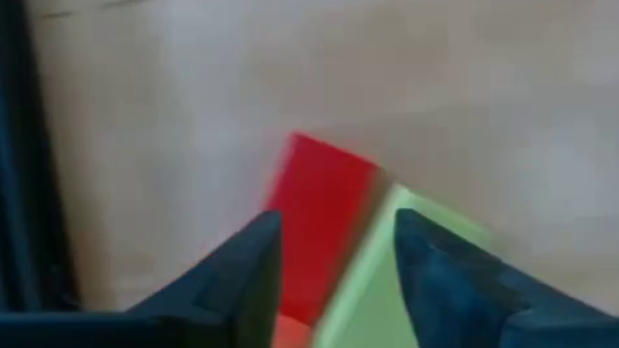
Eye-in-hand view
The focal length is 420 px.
Where along the depth axis is the point at x=13, y=199, counting from the camera, in cm?

15.5

How much distance separates the camera from the point at x=380, y=189, in cm?

15.3

Find the distance between the point at x=476, y=209 and the camera. (in cm)

15.5

how far away is the point at x=476, y=209 from the point at x=405, y=3
(in cm)

7.9

The point at x=405, y=3: less than 30 centimeters from camera? (yes/no)

Yes.

